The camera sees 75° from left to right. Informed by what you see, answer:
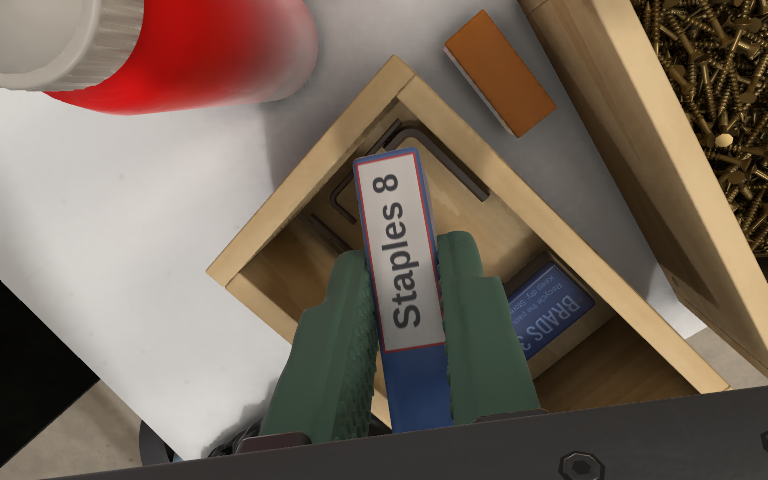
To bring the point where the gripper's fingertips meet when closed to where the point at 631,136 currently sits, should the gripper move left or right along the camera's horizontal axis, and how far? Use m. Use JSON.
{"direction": "right", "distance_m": 0.080}

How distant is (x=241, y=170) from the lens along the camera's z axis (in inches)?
9.99

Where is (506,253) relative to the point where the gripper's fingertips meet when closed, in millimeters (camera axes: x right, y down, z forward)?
(54, -2, 95)

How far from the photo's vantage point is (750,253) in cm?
15.9

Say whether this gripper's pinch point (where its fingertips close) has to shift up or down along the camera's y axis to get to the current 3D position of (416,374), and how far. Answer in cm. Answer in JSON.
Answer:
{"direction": "down", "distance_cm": 2.7}

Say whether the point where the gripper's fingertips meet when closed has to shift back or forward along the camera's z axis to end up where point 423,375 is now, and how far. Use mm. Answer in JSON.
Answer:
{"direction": "back", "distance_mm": 21}

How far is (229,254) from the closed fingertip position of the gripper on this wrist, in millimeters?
66

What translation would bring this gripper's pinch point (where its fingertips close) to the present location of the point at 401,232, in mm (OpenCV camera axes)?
(-3, -11, -13)

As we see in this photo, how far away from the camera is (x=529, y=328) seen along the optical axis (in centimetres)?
23.7

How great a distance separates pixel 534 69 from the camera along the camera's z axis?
0.227 m

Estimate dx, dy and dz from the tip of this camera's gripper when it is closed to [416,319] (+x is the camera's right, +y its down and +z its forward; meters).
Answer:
(0.001, 0.013, -0.018)

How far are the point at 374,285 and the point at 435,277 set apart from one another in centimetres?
1.7

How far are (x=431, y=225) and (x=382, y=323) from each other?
1.20 inches

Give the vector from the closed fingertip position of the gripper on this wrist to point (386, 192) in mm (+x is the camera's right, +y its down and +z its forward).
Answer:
(-7, -23, -10)

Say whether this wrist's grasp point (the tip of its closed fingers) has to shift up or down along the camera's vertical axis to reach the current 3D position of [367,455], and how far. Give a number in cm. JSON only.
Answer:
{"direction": "down", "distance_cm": 1.8}

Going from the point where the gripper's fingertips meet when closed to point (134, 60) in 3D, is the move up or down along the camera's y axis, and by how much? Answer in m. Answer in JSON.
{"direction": "up", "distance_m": 0.048}

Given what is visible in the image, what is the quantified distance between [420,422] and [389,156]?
0.242ft

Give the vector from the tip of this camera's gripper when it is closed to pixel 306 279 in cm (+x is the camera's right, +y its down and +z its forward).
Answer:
(-4.0, 0.8, 5.8)

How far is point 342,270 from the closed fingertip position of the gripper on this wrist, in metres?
0.024

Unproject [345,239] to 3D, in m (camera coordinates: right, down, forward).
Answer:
(-0.020, 0.000, 0.253)
